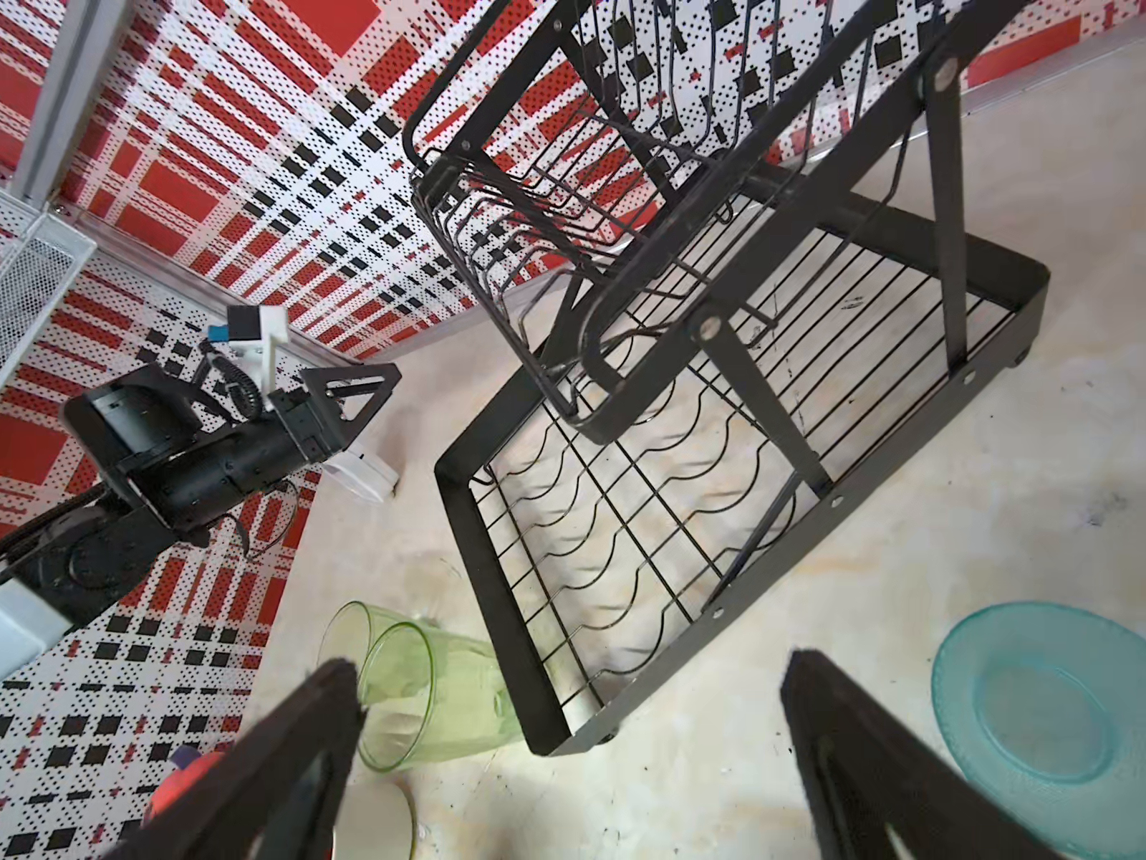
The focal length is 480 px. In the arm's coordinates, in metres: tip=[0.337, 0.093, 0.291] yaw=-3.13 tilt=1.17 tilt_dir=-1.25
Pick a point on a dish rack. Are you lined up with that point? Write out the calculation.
Dish rack: at (608, 568)
Where the gripper would land, going straight down: (843, 743)
Error right in the image: about -0.149 m
Error up in the image: about 0.126 m
Image right, in the arm's axes = (cos(yaw), sin(yaw)) = (cos(-3.13), sin(-3.13)) = (-1.000, -0.012)
Image up, in the arm's axes = (-sin(yaw), cos(yaw)) = (0.012, -1.000)
Move = error right * image right + error up * image up = -0.149 * (-1.000, -0.012) + 0.126 * (0.012, -1.000) = (0.151, -0.124) m
Target = tip + move = (0.337, 0.093) + (0.151, -0.124) = (0.488, -0.031) m
Length of the move = sqrt(0.151^2 + (-0.124)^2) = 0.195 m
Lined up (within 0.02 m)? 0.195 >= 0.02, so no
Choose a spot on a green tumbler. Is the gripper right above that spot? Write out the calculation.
Green tumbler: at (436, 709)
Where the gripper would land, going straight down: (843, 743)
Error right in the image: about -0.205 m
Error up in the image: about 0.020 m
Image right, in the arm's axes = (cos(yaw), sin(yaw)) = (cos(-3.13), sin(-3.13)) = (-1.000, -0.012)
Image up, in the arm's axes = (-sin(yaw), cos(yaw)) = (0.012, -1.000)
Move = error right * image right + error up * image up = -0.205 * (-1.000, -0.012) + 0.020 * (0.012, -1.000) = (0.205, -0.018) m
Target = tip + move = (0.337, 0.093) + (0.205, -0.018) = (0.542, 0.075) m
Length of the move = sqrt(0.205^2 + (-0.018)^2) = 0.206 m
Lined up (within 0.02 m)? 0.206 >= 0.02, so no
